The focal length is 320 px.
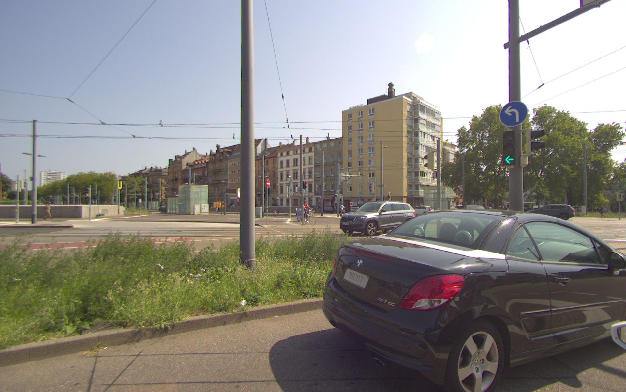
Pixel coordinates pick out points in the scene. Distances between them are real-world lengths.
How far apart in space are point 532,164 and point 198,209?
63.3 meters

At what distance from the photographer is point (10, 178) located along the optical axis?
79.6ft

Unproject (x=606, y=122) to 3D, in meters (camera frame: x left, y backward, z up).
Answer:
(-56.31, -62.05, 14.12)

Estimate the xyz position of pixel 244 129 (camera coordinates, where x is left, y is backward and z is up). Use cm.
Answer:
(133, -598, 122)

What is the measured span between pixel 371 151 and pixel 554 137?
1286 inches

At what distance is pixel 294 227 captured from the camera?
19436 millimetres

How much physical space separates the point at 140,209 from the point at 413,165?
52.0m

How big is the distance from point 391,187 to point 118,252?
208 ft

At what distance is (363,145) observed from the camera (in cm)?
7106

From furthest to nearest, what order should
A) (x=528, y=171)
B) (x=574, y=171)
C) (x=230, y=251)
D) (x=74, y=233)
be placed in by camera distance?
(x=528, y=171) → (x=574, y=171) → (x=74, y=233) → (x=230, y=251)

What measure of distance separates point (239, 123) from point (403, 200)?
62791mm

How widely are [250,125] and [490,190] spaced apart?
77.2 m

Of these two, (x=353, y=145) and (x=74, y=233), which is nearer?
(x=74, y=233)

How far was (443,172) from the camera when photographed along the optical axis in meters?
63.3

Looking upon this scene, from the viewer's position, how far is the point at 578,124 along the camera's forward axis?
65.9 metres

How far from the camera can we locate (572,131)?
65918mm

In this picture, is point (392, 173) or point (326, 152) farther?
point (326, 152)

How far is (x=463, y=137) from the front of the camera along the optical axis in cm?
6727

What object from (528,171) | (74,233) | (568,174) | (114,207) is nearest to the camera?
(74,233)

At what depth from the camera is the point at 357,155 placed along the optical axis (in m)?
72.3

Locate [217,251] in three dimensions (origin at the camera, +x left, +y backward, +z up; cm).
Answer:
(217, -714, -112)

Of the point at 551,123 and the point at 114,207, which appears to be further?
the point at 551,123

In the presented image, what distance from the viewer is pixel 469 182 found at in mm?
61117
